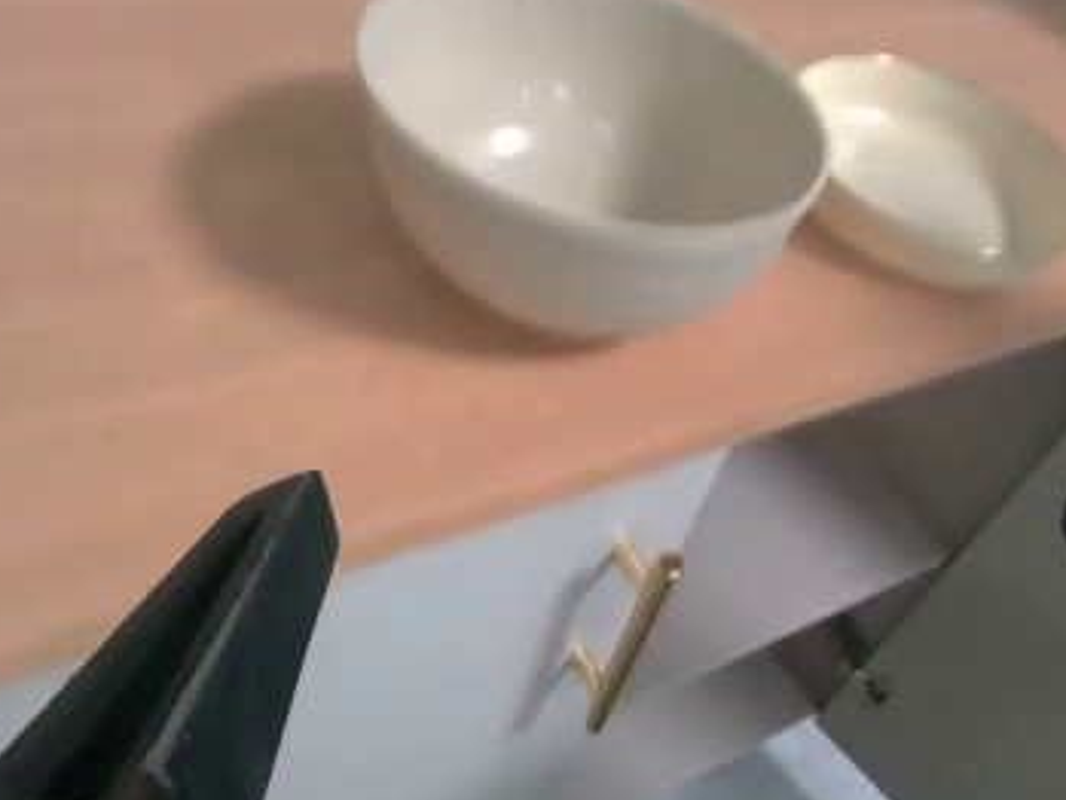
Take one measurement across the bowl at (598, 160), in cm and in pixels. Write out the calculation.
True span ≈ 13.9 cm
Endpoints: (374, 160), (823, 160)
Apparent span = 823 − 374 = 449 px
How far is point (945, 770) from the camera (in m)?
0.936
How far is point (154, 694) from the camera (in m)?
0.091
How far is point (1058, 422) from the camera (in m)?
0.705
